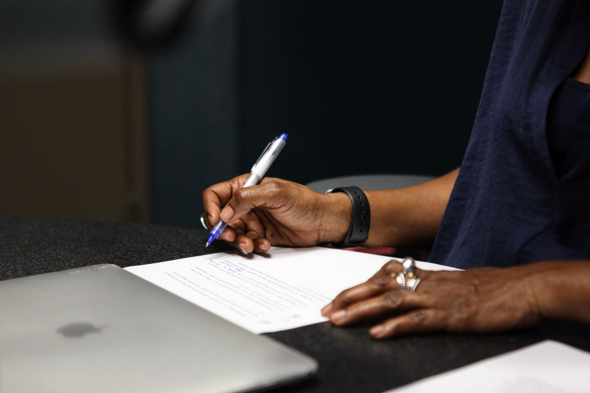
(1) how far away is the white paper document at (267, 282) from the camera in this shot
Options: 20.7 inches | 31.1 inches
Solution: 31.1 inches
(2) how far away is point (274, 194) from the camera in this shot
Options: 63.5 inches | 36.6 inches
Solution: 36.6 inches
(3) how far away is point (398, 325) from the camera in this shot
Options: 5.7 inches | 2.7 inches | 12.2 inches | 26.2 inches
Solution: 26.2 inches
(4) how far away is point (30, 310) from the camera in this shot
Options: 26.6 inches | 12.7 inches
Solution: 26.6 inches
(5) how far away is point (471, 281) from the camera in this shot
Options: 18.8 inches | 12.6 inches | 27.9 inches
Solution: 27.9 inches
